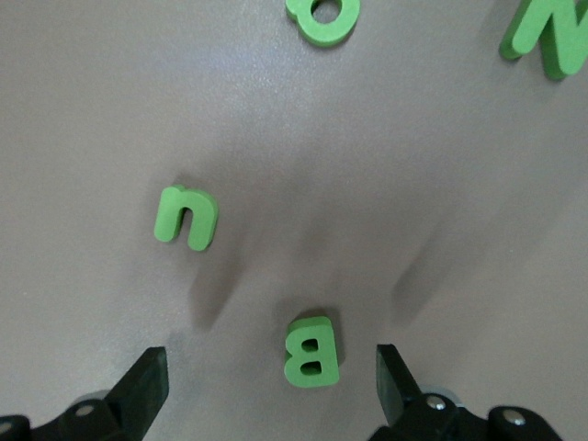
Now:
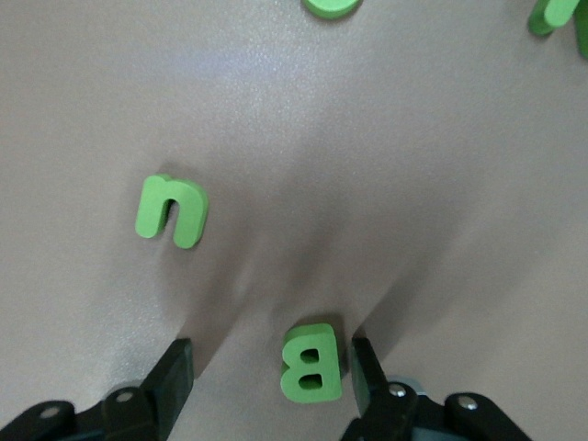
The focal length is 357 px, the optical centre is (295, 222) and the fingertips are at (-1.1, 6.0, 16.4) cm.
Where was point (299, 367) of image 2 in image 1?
[301, 355]
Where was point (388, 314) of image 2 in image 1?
[380, 308]
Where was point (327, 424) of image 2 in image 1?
[326, 407]
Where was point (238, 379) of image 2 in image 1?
[245, 367]
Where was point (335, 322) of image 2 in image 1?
[332, 315]
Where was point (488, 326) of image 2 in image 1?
[474, 315]
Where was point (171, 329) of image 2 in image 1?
[185, 323]
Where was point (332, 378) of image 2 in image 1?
[330, 364]
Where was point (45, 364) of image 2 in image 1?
[73, 355]
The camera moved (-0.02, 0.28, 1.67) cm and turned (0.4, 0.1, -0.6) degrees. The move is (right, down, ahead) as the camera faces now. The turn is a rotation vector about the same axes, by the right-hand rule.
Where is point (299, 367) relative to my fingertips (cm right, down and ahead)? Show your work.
Same point in image 1: (301, 355)
Lens distortion: small
Without the rotation = (301, 355) rotated by (-0.4, -0.1, 0.6) degrees = (299, 358)
Disparity in y = 358 - 367 = -9 px, too small to triangulate
Estimated depth ≈ 14.3 cm
Right of the camera = (x - centre x) × depth / focal length = (299 - 295) × 14.3 / 357 = 0.2 cm
Down from the camera = (y - centre y) × depth / focal length = (367 - 222) × 14.3 / 357 = 5.8 cm
Offset = (right, down, depth) - fingertips = (0.2, 5.8, 14.3) - (-1.1, 6.0, 16.4) = (1.3, -0.2, -2.1) cm
Would the fingertips close on that exact spot? yes
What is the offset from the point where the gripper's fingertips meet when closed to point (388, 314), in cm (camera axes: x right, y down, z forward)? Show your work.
Same point in image 1: (380, 308)
Lens distortion: small
Without the rotation = (380, 308) rotated by (-0.4, -0.1, 0.6) degrees = (379, 311)
Disparity in x = 379 - 388 = -9 px, too small to triangulate
Estimated depth ≈ 14.6 cm
Right of the camera = (x - centre x) × depth / focal length = (388 - 295) × 14.6 / 357 = 3.8 cm
Down from the camera = (y - centre y) × depth / focal length = (314 - 222) × 14.6 / 357 = 3.8 cm
Offset = (right, down, depth) - fingertips = (3.8, 3.8, 14.6) - (-1.1, 6.0, 16.4) = (4.9, -2.2, -1.8) cm
Would the fingertips close on that exact spot? no
